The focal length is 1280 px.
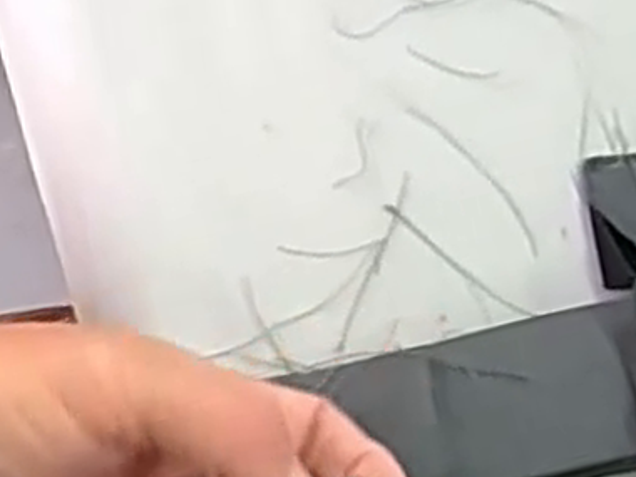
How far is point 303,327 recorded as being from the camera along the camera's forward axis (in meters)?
0.350

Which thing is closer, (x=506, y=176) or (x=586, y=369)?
(x=586, y=369)

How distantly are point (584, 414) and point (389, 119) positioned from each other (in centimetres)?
10.5

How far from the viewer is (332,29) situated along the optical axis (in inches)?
14.82

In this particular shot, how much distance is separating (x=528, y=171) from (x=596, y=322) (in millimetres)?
53

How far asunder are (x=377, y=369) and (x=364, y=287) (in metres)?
0.027

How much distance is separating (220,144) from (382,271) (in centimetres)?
6.0

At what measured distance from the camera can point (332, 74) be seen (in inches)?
14.67

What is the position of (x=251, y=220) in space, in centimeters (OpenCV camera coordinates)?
(-1.8, -0.5, 36.1)

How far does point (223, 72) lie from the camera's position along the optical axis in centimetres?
37.8

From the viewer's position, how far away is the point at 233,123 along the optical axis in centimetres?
37.1

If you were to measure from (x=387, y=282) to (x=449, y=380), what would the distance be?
0.037m

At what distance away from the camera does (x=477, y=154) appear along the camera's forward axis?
0.365 metres

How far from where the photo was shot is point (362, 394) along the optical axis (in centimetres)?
33.1

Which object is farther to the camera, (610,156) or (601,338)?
(610,156)

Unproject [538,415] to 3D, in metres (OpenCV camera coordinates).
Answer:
(0.055, 0.045, 0.319)

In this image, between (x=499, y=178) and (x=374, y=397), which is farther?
(x=499, y=178)

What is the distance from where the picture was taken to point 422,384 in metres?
0.330

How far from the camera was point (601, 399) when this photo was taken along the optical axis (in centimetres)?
31.7

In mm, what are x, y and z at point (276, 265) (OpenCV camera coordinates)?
(-11, 8, 355)

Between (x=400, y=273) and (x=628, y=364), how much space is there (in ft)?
0.226
